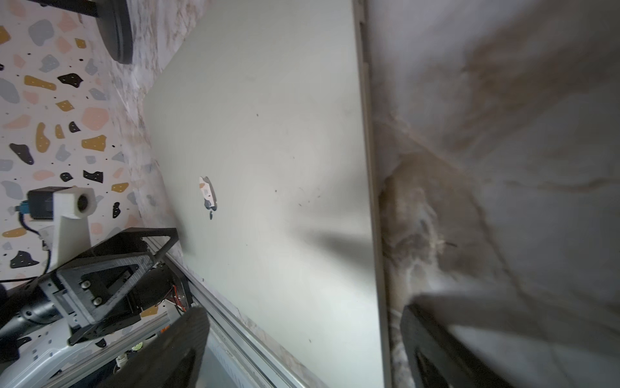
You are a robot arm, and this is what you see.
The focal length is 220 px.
Input: Alignment to the laptop lid located at (269, 134), two components please: lateral and vertical.
Output: left: 0.9 in, up: 2.4 in
Input: How far must the end effector move forward until its tips are level with the laptop lid located at (269, 134)?
Output: 2.4 in
